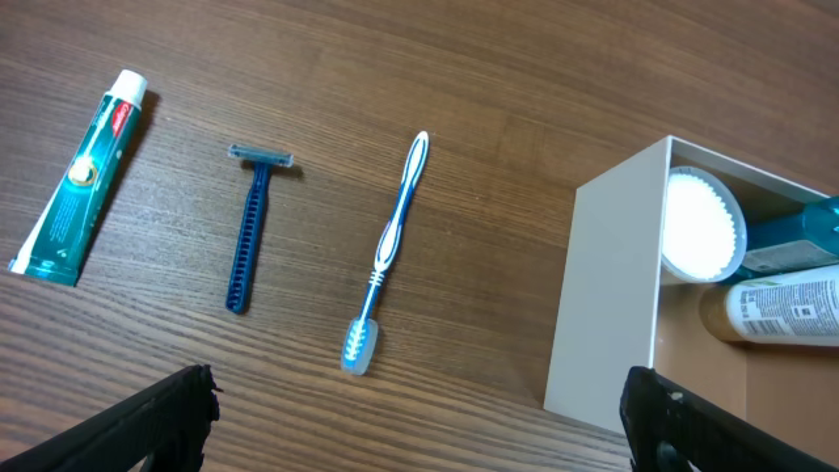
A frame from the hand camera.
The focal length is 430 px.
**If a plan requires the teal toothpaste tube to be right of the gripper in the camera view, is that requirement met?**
No

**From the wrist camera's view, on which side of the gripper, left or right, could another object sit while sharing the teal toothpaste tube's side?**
Left

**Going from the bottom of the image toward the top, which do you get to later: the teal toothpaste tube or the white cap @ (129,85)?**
The white cap

